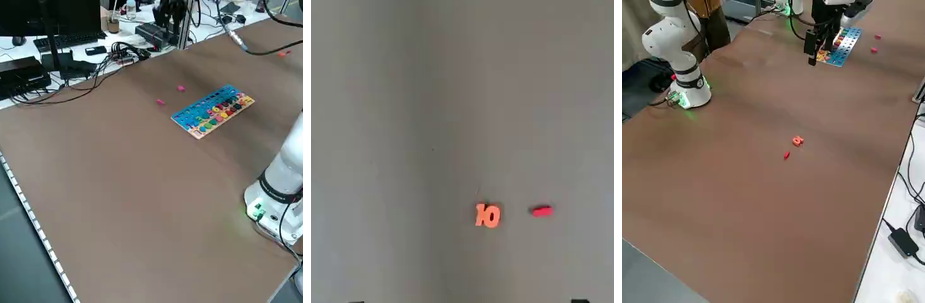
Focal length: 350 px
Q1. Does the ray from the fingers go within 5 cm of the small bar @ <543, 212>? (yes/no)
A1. No.

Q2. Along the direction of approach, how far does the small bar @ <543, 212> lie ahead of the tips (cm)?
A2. About 41.9 cm.

